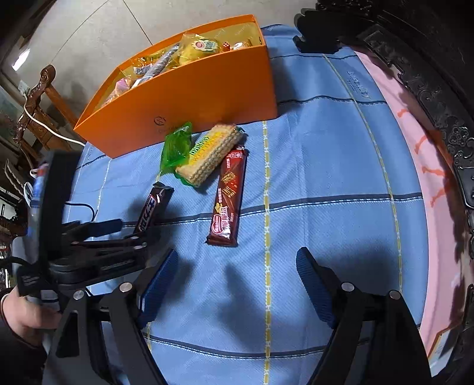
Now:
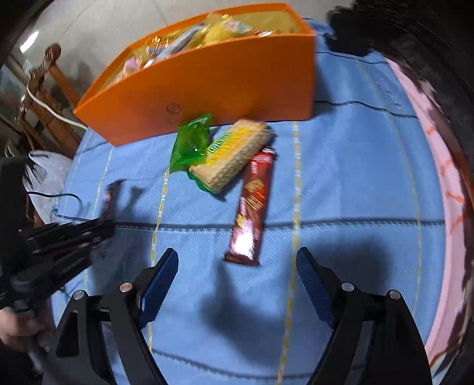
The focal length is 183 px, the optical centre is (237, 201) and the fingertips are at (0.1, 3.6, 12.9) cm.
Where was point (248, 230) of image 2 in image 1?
[225, 215]
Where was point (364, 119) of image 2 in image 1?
[330, 111]
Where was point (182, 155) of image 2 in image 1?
[169, 159]
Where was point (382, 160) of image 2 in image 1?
[349, 144]
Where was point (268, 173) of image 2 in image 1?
[240, 166]
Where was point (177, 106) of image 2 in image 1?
[162, 119]
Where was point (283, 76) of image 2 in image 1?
[245, 84]
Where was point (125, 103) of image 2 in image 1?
[118, 120]
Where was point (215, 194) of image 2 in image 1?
[197, 188]
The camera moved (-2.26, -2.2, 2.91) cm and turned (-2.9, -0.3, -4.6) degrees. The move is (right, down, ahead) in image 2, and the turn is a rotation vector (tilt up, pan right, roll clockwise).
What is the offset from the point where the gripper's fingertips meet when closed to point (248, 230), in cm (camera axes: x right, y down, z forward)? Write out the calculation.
Match in image 1: (225, 215)
Lens distortion: small
Without the rotation = (225, 215) rotated by (2.9, 0.3, 4.6) degrees = (225, 205)
Disparity in y = 205 - 230 = -25 px
Pixels from centre = 205 - 201 = 4 px
Depth = (focal length * move down - pixels from centre * move ahead) / disparity = (183 * (-2.2) - 4 * 2.91) / (-25) = (-402.6 - 11.64) / (-25) = -414.24 / (-25) = 16.6 cm
Right of the camera = (x - centre x) * depth / focal length = (248 - 237) * 16.6 / 183 = 1.0 cm
Down from the camera = (y - centre y) * depth / focal length = (230 - 201) * 16.6 / 183 = 2.6 cm
From the fingertips = (right, down, depth) - fingertips = (1.0, 2.6, 16.6) - (0.1, 3.6, 12.9) = (0.9, -1.0, 3.7) cm
Would the fingertips close on that exact spot? no
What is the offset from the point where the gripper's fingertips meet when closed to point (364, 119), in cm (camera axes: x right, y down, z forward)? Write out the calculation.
Match in image 1: (330, 111)
Lens distortion: too large to triangulate
Estimated depth ~ 18.0 cm
Right of the camera ~ 17.0 cm
Down from the camera ~ -10.9 cm
From the fingertips = (right, down, depth) - fingertips = (17.0, -10.9, 18.0) - (0.1, 3.6, 12.9) = (16.9, -14.5, 5.1) cm
Would the fingertips close on that exact spot? no
